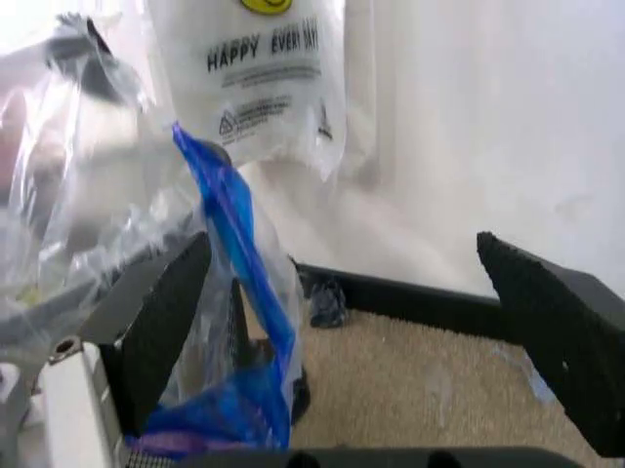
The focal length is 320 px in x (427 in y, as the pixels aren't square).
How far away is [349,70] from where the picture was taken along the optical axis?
1.010ft

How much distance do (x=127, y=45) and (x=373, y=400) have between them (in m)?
0.598

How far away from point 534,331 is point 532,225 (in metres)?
0.346

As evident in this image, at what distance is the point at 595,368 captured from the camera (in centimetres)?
7.2

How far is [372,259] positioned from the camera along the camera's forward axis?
482 mm

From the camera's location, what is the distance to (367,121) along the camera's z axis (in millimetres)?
327

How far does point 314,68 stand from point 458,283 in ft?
0.941

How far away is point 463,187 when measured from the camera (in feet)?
1.284

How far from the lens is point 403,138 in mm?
400

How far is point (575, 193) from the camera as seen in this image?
13.51 inches

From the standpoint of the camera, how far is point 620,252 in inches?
13.54

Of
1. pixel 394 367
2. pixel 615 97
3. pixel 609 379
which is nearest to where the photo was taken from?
pixel 609 379

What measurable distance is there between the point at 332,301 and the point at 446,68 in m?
0.292

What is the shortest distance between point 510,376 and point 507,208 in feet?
0.522

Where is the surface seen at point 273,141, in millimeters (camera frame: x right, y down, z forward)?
(-50, -103, 456)

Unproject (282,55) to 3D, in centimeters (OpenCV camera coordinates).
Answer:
(-3.3, -17.3, 40.0)

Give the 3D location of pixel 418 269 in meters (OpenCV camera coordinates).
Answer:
(0.157, 0.035, 0.454)

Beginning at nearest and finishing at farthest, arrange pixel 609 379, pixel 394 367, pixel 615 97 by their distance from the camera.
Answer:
pixel 609 379 < pixel 615 97 < pixel 394 367

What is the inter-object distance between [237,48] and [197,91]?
0.215 feet

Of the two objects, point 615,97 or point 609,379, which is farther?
point 615,97

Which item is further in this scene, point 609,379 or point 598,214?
point 598,214

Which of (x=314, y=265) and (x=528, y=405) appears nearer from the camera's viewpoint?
(x=528, y=405)

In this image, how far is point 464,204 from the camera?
39.7 centimetres
